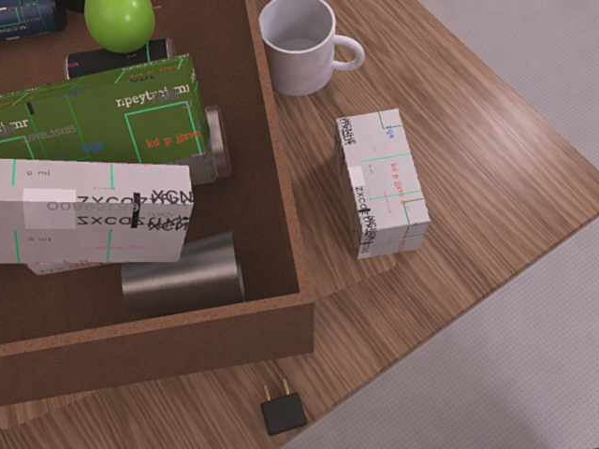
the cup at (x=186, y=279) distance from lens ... 22.4 inches
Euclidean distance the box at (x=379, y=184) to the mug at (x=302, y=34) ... 10.1 inches
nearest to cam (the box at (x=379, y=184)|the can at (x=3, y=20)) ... The box
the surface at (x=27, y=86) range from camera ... 29.4 inches
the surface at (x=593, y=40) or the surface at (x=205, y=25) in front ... The surface at (x=205, y=25)
